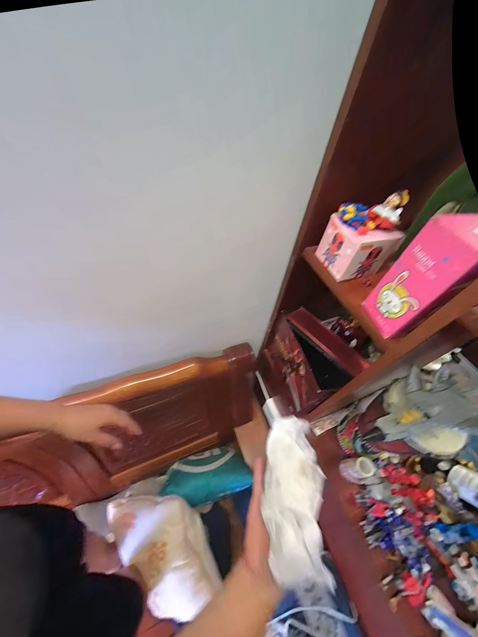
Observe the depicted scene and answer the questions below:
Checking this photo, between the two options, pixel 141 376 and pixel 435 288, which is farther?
pixel 141 376

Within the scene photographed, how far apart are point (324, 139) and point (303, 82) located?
119 millimetres

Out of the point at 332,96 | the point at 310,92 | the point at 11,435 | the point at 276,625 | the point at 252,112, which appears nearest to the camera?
the point at 252,112

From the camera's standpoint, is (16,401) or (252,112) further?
(16,401)

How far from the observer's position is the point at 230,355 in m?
0.75

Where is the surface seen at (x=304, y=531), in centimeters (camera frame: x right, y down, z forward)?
(7.4, 23.9, 24.9)

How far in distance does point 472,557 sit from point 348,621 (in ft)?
1.35

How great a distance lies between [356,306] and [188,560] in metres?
0.89

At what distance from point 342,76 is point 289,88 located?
11.6 cm

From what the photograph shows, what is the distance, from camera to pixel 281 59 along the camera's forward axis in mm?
191

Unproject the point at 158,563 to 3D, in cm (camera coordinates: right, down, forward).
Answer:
(-23.2, 70.6, 64.1)

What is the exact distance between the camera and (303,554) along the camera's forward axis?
0.790ft

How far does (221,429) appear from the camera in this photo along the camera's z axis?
3.188 ft

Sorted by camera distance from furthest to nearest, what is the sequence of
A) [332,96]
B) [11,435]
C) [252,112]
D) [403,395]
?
[403,395]
[11,435]
[332,96]
[252,112]

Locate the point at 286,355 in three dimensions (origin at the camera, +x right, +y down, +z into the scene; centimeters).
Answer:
(14.5, 11.3, 67.6)

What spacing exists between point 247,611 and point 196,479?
63.4cm

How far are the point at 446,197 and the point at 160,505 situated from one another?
1.04 meters

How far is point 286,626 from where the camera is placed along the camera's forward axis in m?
0.63

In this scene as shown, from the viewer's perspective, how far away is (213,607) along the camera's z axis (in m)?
0.27

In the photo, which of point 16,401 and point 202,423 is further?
point 202,423

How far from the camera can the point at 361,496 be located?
22.63 inches

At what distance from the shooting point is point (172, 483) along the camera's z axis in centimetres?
81.5

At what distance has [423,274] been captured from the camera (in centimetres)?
29.4
